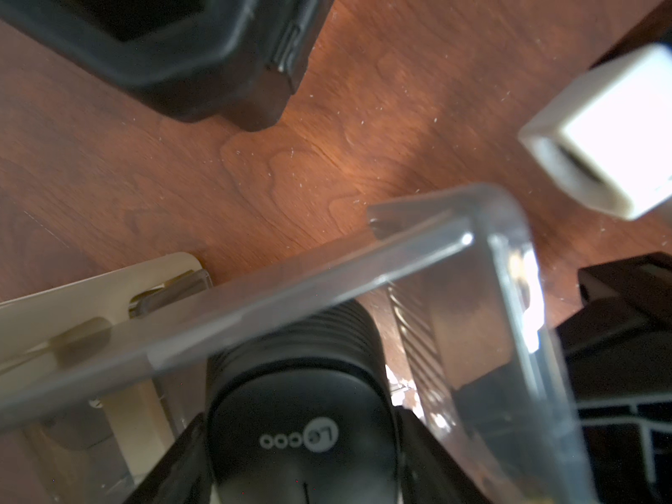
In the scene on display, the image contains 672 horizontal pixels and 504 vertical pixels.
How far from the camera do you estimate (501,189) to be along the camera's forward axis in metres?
0.18

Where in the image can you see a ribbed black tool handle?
[302, 324]

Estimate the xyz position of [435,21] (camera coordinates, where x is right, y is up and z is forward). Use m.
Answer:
(0.054, 0.120, 0.168)

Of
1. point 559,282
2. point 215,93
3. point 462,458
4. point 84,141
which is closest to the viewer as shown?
point 215,93

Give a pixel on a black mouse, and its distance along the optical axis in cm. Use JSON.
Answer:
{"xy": [297, 462], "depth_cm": 7.9}

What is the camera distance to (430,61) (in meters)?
0.17

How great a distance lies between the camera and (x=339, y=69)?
0.554 ft

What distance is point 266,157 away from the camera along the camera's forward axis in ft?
0.57

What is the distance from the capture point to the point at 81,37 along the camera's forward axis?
0.06 metres

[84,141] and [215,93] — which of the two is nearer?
[215,93]

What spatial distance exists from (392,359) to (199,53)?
0.617 ft

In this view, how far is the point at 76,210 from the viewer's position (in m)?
0.17

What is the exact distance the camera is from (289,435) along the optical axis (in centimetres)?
7.8

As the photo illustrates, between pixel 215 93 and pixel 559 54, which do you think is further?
pixel 559 54

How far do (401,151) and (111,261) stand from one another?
20.3 cm

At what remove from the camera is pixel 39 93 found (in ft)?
0.53

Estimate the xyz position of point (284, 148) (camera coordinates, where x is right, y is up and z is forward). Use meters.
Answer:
(-0.033, 0.060, 0.174)

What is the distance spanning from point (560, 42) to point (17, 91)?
1.058 ft

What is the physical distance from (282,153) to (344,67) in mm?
58
